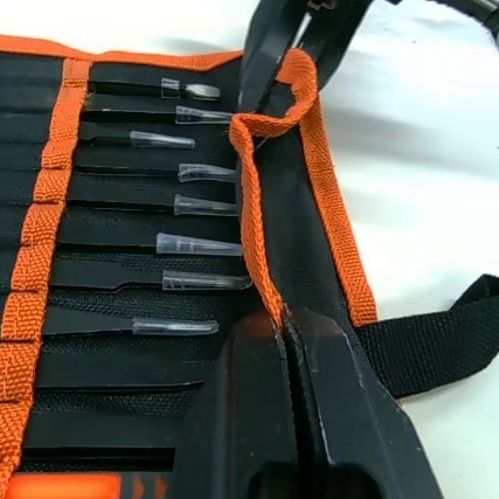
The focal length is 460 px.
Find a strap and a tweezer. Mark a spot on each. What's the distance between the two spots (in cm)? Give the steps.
Strap: at (427, 352), depth: about 12.0 cm
Tweezer: at (102, 84), depth: about 17.9 cm
Difference across the image: about 13.9 cm
Depth difference = 17.9 - 12.0 = 5.9 cm
Distance = sqrt(difference across the image^2 + depth difference^2) = sqrt(13.9^2 + 5.9^2) = 15.1 cm
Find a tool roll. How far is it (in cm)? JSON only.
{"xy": [66, 250], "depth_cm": 13.1}
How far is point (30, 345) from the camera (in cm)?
11.0
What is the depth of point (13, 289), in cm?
11.9
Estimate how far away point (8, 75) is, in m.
0.18
